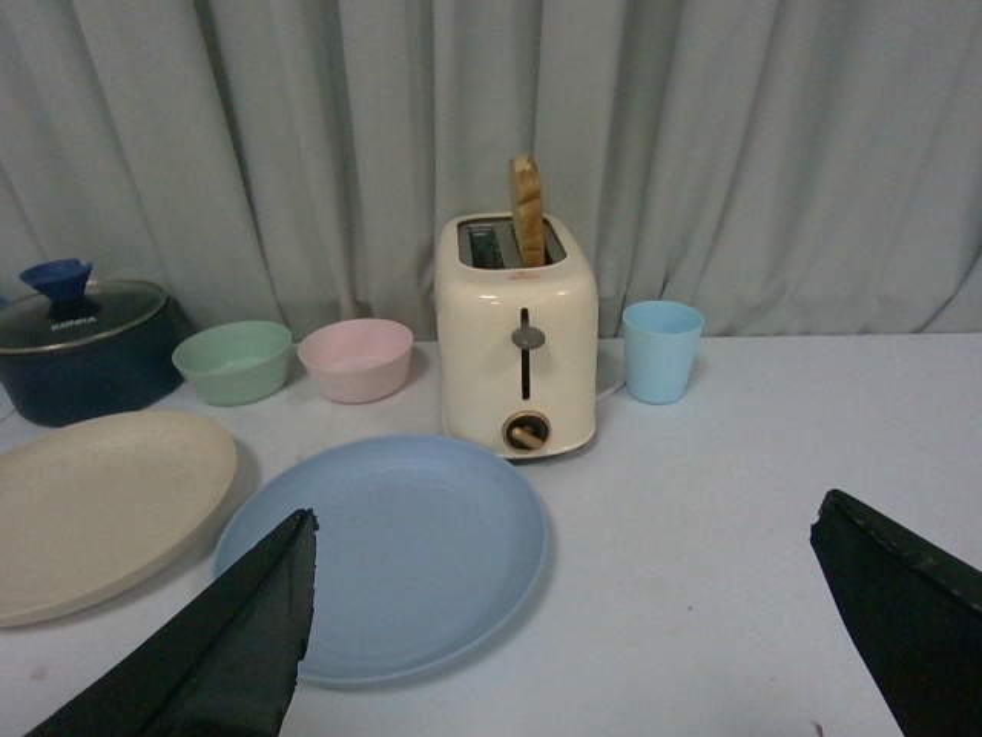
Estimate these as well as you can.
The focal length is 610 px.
Is the gripper to the left of the blue plate at [434, 530] in the image? (Y/N) Answer: N
I need the distance from the fingertips to the toaster at [516, 323]. Answer in inches. Answer: 14.1
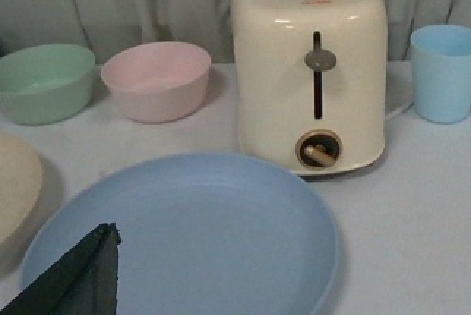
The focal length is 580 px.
Is the gripper to the left of the blue plate at [231, 243] in the image? (Y/N) Answer: N
I need the distance from the fingertips to the toaster at [309, 49]. Answer in inches. Answer: 14.1
